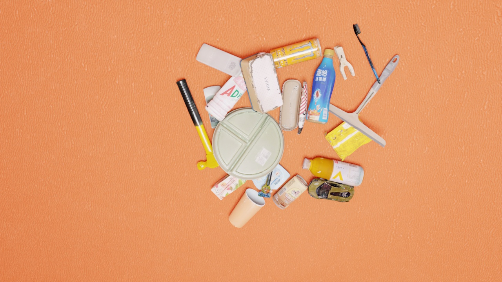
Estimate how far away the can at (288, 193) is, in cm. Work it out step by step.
Edge pixels: (275, 204), (304, 179)
Actual size parallel to the image plane ≈ 12.5 cm
Apparent size = √((304 - 275)² + (204 - 179)²) = 38 px
Focal length ≈ 360 px
Depth = focal length · actual size / apparent size = 360 · 12.5 / 38 = 118.4 cm
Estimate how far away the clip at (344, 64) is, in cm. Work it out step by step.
Edge pixels: (338, 45), (352, 76)
Actual size parallel to the image plane ≈ 10.0 cm
Apparent size = √((352 - 338)² + (76 - 45)²) = 34 px
Depth = focal length · actual size / apparent size = 360 · 10.0 / 34 = 105.9 cm
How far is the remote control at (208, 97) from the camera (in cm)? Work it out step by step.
Edge pixels: (215, 85), (212, 128)
Actual size parallel to the image plane ≈ 13.8 cm
Apparent size = √((215 - 212)² + (128 - 85)²) = 43 px
Depth = focal length · actual size / apparent size = 360 · 13.8 / 43 = 115.5 cm
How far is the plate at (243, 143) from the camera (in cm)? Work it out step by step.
Edge pixels: (247, 107), (247, 180)
Actual size parallel to the image plane ≈ 22.7 cm
Apparent size = 180 - 107 = 73 px
Depth = focal length · actual size / apparent size = 360 · 22.7 / 73 = 111.9 cm
